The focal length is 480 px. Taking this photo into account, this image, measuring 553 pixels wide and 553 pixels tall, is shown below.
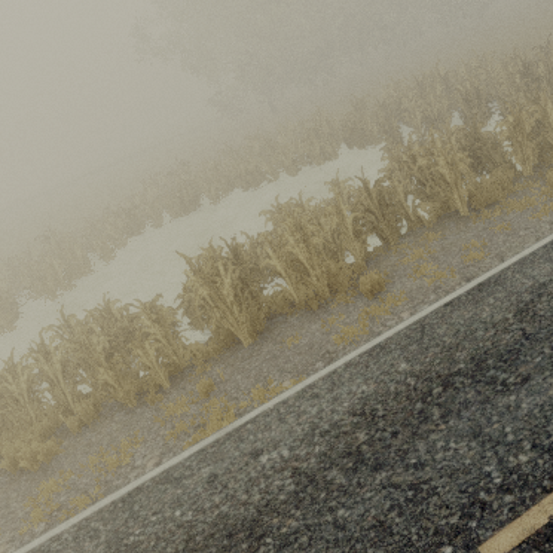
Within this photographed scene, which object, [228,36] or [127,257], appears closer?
[127,257]

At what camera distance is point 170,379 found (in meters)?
9.75

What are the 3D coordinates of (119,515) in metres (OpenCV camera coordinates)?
(-2.05, 3.14, 6.90)

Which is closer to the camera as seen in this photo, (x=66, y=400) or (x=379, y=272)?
(x=379, y=272)

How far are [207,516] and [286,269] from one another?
4776mm

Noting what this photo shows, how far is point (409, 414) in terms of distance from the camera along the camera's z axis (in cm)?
603

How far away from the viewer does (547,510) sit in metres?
4.34

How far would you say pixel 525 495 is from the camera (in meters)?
4.54

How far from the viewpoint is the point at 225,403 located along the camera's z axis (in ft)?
26.7

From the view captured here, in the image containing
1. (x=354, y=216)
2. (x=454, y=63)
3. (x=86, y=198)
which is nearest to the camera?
(x=354, y=216)

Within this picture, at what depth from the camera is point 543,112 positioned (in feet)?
36.1

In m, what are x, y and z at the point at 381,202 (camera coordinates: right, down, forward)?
(2.33, -1.65, 10.22)

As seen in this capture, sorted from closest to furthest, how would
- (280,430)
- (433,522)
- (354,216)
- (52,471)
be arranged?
(433,522) → (280,430) → (52,471) → (354,216)

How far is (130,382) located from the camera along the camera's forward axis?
30.5ft

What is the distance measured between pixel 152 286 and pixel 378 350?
11.6 metres

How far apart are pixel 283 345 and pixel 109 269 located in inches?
547

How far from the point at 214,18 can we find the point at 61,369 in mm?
28788

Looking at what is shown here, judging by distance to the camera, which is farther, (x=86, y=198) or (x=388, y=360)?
(x=86, y=198)

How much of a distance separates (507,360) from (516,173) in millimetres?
6814

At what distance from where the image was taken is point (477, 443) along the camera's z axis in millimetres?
5227

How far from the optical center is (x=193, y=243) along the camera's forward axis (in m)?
19.9

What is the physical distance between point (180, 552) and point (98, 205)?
2731 cm
